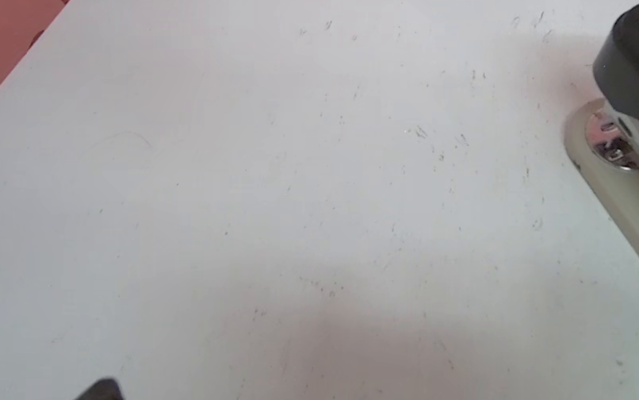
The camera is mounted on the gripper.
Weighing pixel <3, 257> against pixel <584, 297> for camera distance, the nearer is pixel <584, 297>.
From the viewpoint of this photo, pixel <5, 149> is 27 centimetres away.
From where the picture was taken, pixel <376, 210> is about 21 centimetres away.
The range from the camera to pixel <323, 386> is 18 centimetres.
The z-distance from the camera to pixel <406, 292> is 19 centimetres.
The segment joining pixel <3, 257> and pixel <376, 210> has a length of 15 centimetres.
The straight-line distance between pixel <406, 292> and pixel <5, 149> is 20 centimetres.
